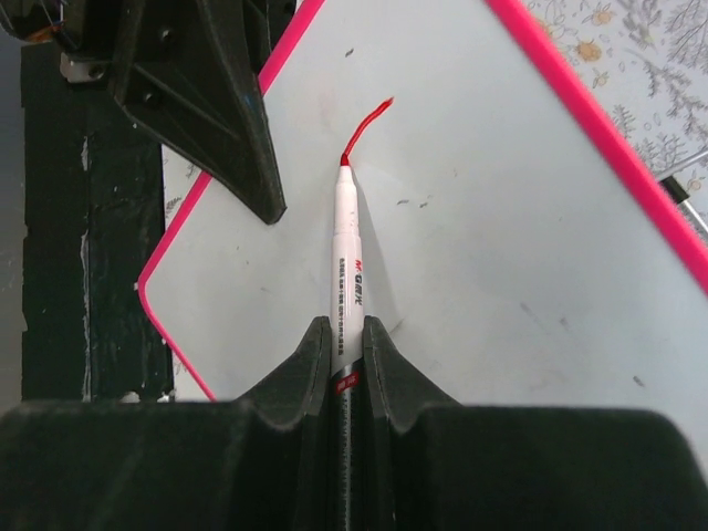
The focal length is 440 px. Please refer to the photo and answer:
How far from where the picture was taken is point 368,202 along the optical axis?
0.161 meters

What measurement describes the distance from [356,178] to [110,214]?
297mm

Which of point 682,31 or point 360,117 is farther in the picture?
point 682,31

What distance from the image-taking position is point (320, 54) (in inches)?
5.83

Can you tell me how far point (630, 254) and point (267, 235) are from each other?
5.55 inches

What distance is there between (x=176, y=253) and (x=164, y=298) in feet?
0.134

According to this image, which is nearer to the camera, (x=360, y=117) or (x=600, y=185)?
(x=600, y=185)

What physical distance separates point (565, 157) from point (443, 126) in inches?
1.47

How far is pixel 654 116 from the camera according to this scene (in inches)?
14.40

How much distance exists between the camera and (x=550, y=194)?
0.416 feet

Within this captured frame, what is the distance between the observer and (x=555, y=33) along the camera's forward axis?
0.384m

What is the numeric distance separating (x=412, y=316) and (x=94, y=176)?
0.339m

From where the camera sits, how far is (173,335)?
0.925 ft

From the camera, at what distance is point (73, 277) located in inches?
14.12

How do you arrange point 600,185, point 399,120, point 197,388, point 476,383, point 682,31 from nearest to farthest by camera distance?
point 600,185 < point 399,120 < point 476,383 < point 197,388 < point 682,31

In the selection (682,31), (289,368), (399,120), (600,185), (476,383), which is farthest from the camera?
(682,31)

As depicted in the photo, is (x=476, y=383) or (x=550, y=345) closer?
(x=550, y=345)

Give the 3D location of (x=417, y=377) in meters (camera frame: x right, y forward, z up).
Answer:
(0.014, 0.094, -0.023)

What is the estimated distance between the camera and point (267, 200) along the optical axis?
0.181m

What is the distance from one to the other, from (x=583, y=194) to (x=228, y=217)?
0.152 metres

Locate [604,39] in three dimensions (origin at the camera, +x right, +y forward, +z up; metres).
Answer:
(0.222, 0.381, 0.205)

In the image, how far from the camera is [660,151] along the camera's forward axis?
1.181ft

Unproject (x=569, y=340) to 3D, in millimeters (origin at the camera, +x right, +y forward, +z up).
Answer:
(70, 140, -23)
